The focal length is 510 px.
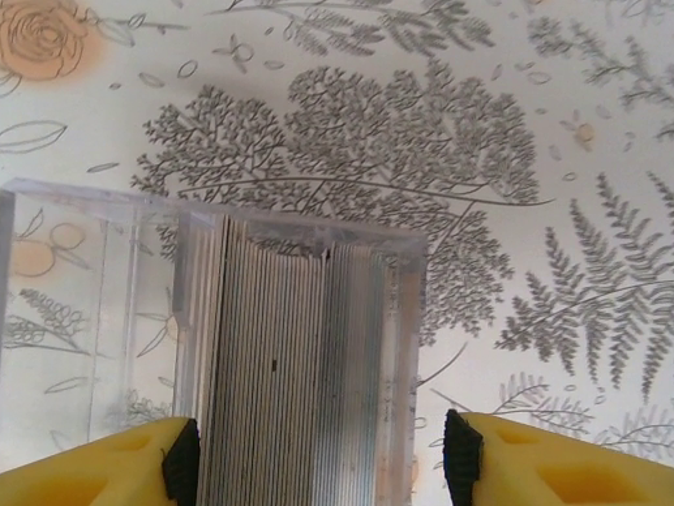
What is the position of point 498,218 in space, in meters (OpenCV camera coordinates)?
(0.064, -0.014, 0.204)

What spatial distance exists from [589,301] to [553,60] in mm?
104

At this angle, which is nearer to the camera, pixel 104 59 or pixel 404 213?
pixel 104 59

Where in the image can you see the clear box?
(94, 311)

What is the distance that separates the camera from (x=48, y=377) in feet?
0.48

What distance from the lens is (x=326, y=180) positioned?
18.0 cm

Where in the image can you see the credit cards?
(303,364)

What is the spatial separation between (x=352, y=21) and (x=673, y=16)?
166mm

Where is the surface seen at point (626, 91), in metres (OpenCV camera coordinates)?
(0.130, -0.073, 0.231)

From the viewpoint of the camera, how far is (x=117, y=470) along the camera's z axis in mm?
69

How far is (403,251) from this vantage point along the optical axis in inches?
7.46

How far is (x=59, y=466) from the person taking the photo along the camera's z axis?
7.0 cm

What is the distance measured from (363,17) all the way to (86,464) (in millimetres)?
171

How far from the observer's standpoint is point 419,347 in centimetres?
19.0

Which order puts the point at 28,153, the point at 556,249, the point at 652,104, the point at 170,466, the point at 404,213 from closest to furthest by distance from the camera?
the point at 170,466 → the point at 28,153 → the point at 404,213 → the point at 556,249 → the point at 652,104

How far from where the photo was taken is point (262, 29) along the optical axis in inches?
6.83

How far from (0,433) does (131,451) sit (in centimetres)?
9.8

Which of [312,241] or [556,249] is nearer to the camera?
[312,241]

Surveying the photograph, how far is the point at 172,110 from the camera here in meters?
0.16
